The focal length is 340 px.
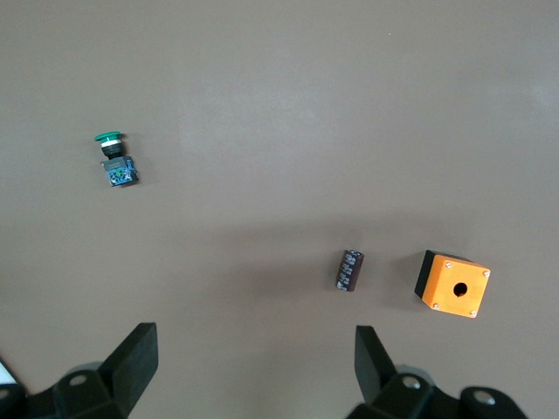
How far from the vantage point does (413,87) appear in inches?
20.13

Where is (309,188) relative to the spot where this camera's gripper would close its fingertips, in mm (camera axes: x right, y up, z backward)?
(55, 94, -371)

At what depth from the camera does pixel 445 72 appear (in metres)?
0.508

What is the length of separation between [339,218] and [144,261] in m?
0.324

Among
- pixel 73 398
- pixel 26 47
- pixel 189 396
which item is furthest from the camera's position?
pixel 189 396

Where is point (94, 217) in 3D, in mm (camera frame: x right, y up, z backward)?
(-301, -11, -540)

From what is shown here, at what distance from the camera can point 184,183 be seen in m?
0.533

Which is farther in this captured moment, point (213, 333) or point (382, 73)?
point (213, 333)

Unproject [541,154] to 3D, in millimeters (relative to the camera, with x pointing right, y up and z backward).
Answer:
(409, 88, -528)

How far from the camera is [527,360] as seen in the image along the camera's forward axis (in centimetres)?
58.2

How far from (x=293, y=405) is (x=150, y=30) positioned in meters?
0.656

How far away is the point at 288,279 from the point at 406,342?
23.2 centimetres

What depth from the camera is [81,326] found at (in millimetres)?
569

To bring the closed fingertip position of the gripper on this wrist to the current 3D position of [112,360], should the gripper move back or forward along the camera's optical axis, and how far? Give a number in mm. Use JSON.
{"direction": "back", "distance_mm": 46}

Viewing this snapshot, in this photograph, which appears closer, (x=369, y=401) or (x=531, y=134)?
(x=369, y=401)

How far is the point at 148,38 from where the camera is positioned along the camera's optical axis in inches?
19.62

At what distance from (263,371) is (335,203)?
0.316 meters

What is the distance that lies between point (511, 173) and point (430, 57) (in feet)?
0.736

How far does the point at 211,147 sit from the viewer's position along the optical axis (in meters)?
0.524

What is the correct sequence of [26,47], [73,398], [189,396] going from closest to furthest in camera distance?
1. [73,398]
2. [26,47]
3. [189,396]

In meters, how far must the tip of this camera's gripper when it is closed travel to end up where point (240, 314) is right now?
0.423

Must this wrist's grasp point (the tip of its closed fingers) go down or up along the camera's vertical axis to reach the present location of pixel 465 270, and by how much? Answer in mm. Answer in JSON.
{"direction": "down", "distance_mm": 27}

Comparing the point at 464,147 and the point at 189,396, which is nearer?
the point at 464,147

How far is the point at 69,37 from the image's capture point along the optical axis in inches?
19.58

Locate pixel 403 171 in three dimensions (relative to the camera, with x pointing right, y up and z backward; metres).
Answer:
(0.191, 0.062, -0.531)

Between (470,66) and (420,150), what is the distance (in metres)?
0.143

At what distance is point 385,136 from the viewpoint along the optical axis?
522 mm
